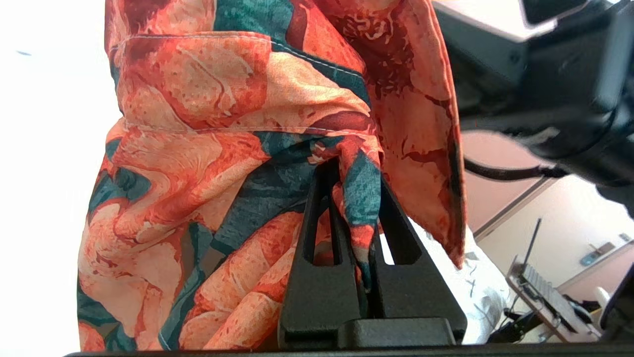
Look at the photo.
Which lies at the greater depth: the point at x=28, y=193 or the point at x=86, y=54? Return JSON.
=> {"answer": "point at x=86, y=54"}
Given the point at x=41, y=262 and the point at x=31, y=157, return the one closer to the camera. Return JSON.
=> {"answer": "point at x=41, y=262"}
Give the depth of the point at x=530, y=288 relative to the camera. Give it in cm. Return JSON.
=> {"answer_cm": 109.5}
How far is the point at x=31, y=157 located from the point at x=530, y=288 in cm? Return JSON.
=> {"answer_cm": 139.2}
How much is the distance from the point at x=86, y=54 to the point at x=82, y=188 in cm? Return JSON.
=> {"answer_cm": 40.8}
Is the point at x=58, y=32 or is the point at x=82, y=188 the farther one from the camera? Return JSON.
=> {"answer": "point at x=58, y=32"}
How far apart, point to point, are the point at x=58, y=32 and the point at x=28, y=193 in cm? Return JSON.
=> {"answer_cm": 42.1}
